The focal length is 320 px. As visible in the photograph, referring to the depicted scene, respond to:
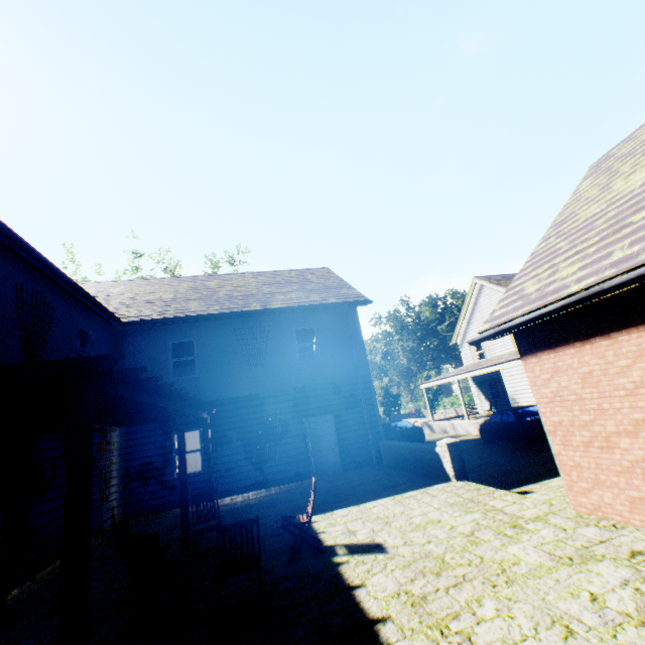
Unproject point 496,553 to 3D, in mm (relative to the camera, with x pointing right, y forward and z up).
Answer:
(2392, 4438, -3183)

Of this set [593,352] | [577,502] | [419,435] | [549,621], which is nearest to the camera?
[549,621]

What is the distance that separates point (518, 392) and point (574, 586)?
1752 centimetres

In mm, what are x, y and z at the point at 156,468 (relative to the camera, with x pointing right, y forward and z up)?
(-5912, 11500, -5193)

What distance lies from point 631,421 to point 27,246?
1142 cm

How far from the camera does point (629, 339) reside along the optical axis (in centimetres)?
436

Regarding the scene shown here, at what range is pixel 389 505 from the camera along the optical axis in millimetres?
7391

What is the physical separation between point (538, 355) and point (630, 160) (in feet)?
16.5

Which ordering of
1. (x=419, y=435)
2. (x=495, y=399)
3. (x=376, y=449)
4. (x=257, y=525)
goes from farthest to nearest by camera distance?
(x=495, y=399), (x=419, y=435), (x=376, y=449), (x=257, y=525)

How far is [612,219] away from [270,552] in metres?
8.38

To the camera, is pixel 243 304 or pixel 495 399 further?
pixel 495 399

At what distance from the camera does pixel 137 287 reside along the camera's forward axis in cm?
1695

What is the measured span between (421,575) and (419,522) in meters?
1.96

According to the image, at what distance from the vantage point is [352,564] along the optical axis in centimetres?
485

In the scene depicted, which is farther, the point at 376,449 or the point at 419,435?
the point at 419,435

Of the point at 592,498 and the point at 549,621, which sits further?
the point at 592,498

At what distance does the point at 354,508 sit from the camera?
7.64 meters

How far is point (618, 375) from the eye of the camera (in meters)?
4.54

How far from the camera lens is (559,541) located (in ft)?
14.6

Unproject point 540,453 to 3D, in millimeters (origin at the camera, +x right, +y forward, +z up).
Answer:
(8224, 12156, -4919)

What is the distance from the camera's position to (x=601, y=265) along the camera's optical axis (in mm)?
4664

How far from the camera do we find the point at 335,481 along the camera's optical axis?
36.4 ft

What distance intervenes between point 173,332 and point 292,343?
4.84 metres
